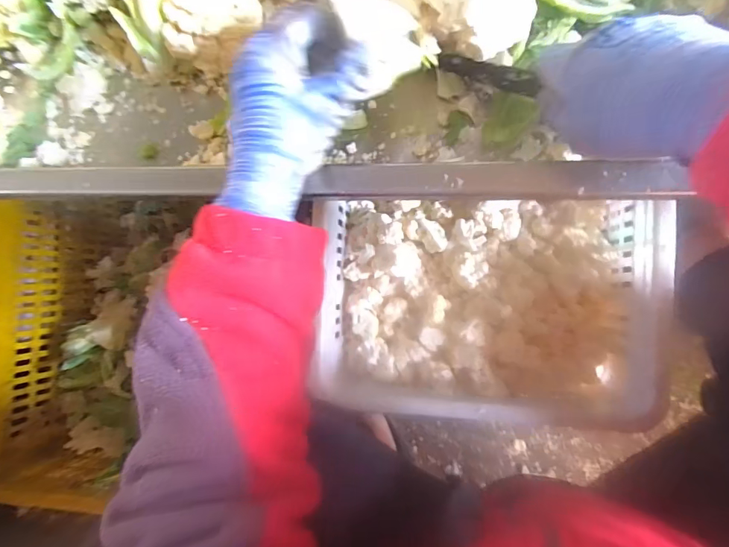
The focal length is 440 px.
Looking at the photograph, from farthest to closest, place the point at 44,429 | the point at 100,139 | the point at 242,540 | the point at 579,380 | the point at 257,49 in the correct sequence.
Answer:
the point at 44,429 → the point at 579,380 → the point at 100,139 → the point at 257,49 → the point at 242,540

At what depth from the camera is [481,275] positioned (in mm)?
498

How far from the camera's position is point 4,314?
1.921 feet

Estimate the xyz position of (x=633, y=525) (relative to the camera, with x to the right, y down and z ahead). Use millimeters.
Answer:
(202, 189, 329)

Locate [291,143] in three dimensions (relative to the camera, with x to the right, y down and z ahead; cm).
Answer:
(-4.0, -7.2, 24.4)

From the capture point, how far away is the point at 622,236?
50.1cm

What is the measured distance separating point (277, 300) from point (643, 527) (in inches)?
12.66

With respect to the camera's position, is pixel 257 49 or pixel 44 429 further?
pixel 44 429

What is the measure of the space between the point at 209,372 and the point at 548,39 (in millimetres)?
320

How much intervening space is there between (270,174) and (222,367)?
0.108 meters

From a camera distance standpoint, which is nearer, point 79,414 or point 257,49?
point 257,49

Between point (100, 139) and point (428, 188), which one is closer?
point (428, 188)

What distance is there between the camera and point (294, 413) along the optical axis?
0.263 m

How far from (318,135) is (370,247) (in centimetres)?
29.5

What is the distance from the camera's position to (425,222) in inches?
20.95

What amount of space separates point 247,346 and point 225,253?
0.053 metres

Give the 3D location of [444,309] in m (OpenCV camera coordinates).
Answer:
(0.094, 0.043, 0.516)

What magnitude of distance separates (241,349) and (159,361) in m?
0.045

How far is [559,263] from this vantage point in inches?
19.85

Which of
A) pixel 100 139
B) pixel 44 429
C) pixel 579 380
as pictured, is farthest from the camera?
pixel 44 429

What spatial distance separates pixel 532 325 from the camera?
0.515 m

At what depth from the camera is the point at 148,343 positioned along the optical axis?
243 millimetres

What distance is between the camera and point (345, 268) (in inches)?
21.82
